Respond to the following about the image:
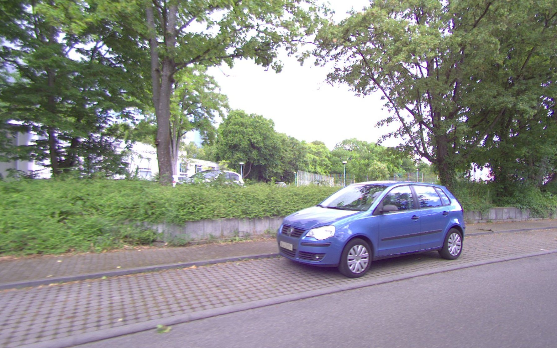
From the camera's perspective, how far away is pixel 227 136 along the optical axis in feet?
184

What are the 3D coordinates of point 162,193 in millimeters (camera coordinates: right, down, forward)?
(-2640, 423, 7106)

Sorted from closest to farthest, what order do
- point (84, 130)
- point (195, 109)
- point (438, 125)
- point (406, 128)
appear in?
point (84, 130) < point (438, 125) < point (406, 128) < point (195, 109)

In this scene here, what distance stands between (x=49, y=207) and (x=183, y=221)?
275cm

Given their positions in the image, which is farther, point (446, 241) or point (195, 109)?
point (195, 109)

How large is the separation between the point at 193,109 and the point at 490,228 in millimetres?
32104

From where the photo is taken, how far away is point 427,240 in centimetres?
547

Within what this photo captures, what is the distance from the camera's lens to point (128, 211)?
275 inches

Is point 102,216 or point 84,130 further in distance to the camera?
point 84,130

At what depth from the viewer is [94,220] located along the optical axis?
6623mm

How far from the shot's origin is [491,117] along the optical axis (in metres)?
11.9

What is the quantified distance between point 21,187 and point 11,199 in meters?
0.30

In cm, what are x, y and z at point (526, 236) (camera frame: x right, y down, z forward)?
(649, 158, 787)

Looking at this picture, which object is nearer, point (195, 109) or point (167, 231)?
point (167, 231)

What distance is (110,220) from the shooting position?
22.7 ft

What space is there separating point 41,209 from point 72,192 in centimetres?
100

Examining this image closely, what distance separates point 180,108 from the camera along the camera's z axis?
3196 cm

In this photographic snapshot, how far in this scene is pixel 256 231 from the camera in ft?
24.4

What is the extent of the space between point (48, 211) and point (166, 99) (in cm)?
494

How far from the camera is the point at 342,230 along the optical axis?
181 inches

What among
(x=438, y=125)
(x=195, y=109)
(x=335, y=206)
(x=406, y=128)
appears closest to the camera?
(x=335, y=206)

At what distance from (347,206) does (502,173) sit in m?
11.3

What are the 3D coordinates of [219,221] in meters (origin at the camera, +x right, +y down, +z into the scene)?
(-1.33, 1.05, 7.07)
